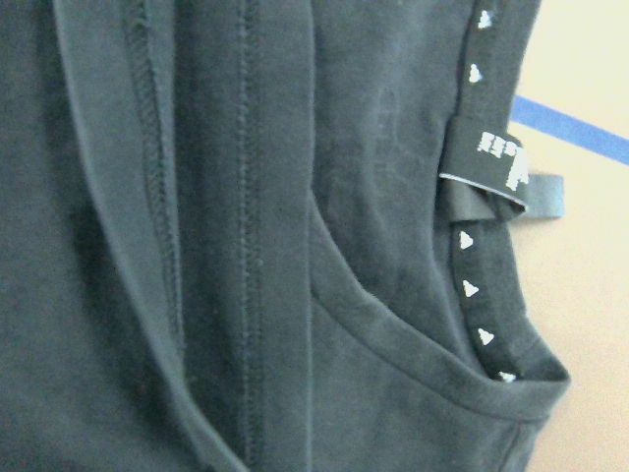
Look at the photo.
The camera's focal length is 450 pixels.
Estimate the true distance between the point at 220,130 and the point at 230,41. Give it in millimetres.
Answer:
about 26 millimetres
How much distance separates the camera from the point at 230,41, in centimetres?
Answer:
about 13.5 centimetres
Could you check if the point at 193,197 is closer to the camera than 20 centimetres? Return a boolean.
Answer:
true
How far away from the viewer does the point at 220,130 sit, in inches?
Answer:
about 5.3 inches
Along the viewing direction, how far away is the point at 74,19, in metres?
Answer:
about 0.123 metres
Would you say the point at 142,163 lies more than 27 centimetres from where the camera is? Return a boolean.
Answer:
false
